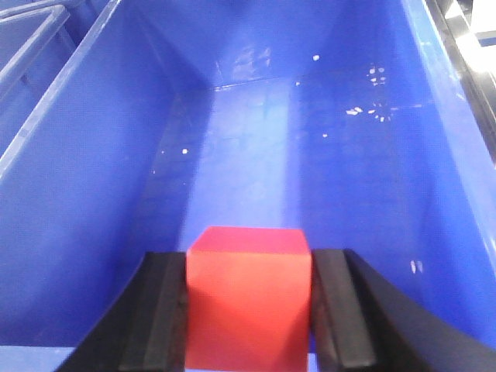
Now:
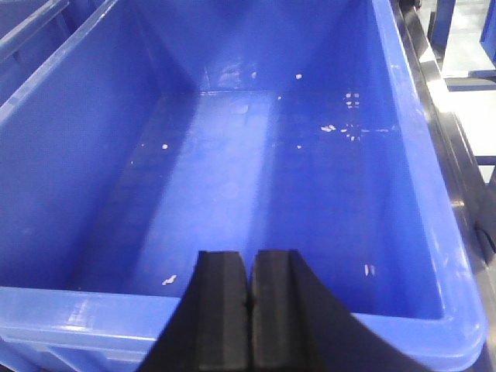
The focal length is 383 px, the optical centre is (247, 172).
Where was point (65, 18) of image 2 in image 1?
[69, 30]
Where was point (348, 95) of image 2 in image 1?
[372, 71]
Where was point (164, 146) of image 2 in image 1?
[184, 151]
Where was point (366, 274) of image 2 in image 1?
[414, 272]
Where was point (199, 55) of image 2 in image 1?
[208, 50]
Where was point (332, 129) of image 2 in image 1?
[359, 111]
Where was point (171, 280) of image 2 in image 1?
hidden
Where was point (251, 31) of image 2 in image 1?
[259, 17]
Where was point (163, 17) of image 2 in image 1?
[166, 15]
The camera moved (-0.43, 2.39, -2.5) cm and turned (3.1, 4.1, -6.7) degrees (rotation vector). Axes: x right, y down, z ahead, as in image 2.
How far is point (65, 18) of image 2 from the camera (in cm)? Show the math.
Same point in image 1: (69, 30)
Lens distortion: small
With the camera's turn undone = (69, 30) rotated by (-3.1, -4.1, 6.7) degrees = (56, 27)
Disparity in x = 56 - 65 = -9 px, too small to triangulate
Depth: about 59.1 cm
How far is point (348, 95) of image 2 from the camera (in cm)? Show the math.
Same point in image 1: (372, 71)
Lens distortion: small
With the camera's turn undone = (372, 71) rotated by (-3.1, -4.1, 6.7) degrees = (350, 108)
Disparity in y = 108 - 95 = 13 px
Pixels from centre = 108 - 172 = -64 px
Depth = (focal length * move down - pixels from centre * move ahead) / disparity = (383 * 2.39 - (-64) * (-2.5)) / 13 = (915.37 - 160) / 13 = 755.37 / 13 = 58.1 cm
